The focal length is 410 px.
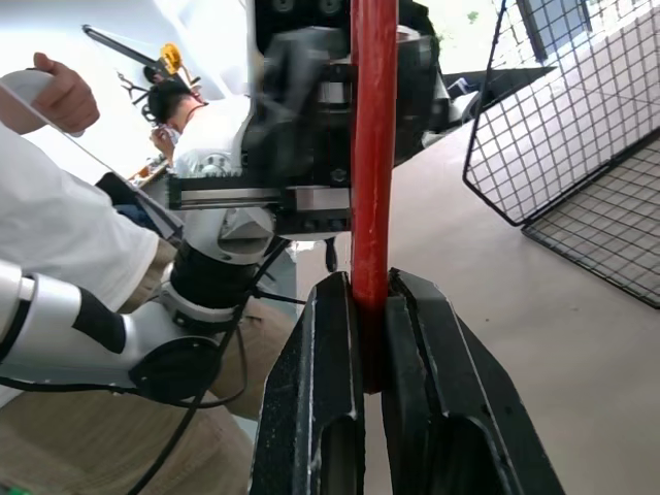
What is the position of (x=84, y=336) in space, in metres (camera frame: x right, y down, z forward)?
(-0.162, 0.061, 0.269)

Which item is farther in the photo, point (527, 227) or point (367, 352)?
point (527, 227)

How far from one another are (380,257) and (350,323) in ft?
0.045

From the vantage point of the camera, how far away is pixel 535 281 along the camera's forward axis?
290 millimetres

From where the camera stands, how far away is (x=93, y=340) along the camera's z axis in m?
0.274

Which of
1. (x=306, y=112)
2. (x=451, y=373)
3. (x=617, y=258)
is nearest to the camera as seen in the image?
(x=451, y=373)

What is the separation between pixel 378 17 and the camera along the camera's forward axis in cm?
7.2

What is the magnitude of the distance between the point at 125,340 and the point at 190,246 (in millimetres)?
87

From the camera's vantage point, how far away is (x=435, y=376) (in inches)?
2.40

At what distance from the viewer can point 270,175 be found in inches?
5.63

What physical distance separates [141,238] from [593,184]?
2.175ft

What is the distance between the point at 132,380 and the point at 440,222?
0.309 meters

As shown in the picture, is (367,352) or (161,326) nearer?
(367,352)

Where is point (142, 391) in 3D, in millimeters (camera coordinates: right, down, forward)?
(-137, 109, 302)

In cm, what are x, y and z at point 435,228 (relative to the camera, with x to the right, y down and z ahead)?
(11.0, -1.8, 41.2)

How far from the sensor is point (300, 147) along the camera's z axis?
134 millimetres

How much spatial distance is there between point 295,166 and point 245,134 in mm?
29

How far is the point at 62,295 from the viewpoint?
0.870 ft

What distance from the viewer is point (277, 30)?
15.3 cm

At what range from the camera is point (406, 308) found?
7.8 cm

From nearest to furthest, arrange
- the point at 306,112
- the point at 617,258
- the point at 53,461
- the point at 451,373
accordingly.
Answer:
the point at 451,373 → the point at 306,112 → the point at 617,258 → the point at 53,461

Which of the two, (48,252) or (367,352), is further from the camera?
(48,252)

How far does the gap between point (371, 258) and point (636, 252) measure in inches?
10.42
